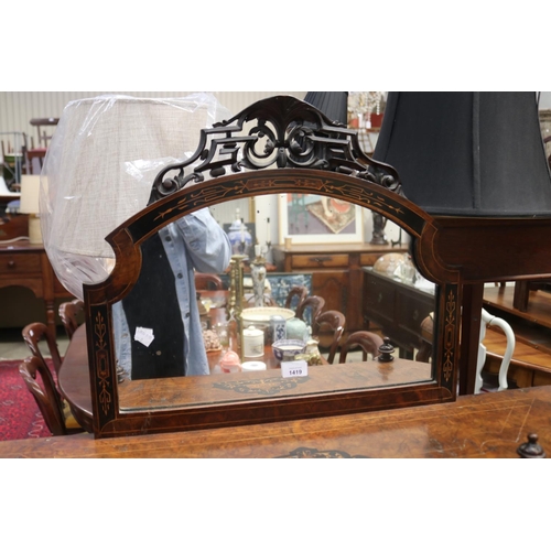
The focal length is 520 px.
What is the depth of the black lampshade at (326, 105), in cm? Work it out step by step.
Edge pixels: (303, 100), (347, 100)
Actual size ≈ 8.4 cm
Size in the image = 347 - 303 = 44 px
Distance = focal length × actual size / size in the image = 520 × 8.4 / 44 = 99.3 cm
